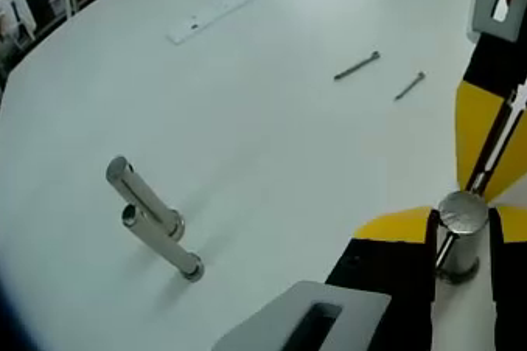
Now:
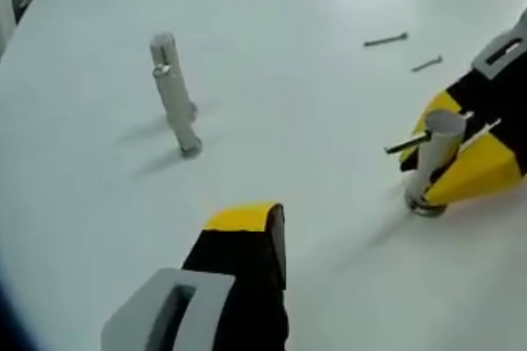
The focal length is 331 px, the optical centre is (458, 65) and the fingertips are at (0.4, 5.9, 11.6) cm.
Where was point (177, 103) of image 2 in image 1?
[157, 237]
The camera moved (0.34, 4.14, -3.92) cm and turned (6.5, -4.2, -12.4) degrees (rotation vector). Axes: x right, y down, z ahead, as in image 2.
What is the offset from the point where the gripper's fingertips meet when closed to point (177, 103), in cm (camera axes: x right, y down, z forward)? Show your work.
Match in image 1: (157, 237)
Lens distortion: too large to triangulate
Depth by eye ≈ 14.3 cm
Right of the camera ≈ -16.7 cm
Down from the camera ≈ 2.2 cm
From the fingertips = (right, down, depth) - fingertips = (-16.7, 2.2, 14.3) - (0.4, 5.9, 11.6) = (-17.1, -3.7, 2.7) cm
Between the fingers? no
